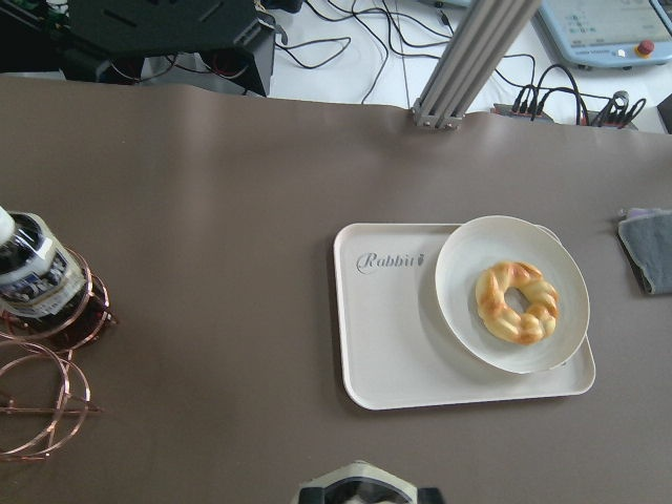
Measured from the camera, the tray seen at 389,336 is 0.56 m away.
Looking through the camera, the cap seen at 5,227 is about 0.32 m away.
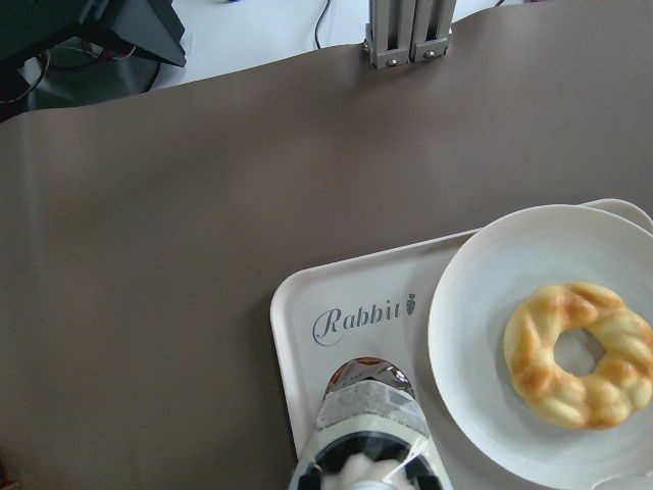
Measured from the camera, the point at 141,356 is 0.39 m away.
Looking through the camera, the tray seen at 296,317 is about 0.38 m away.
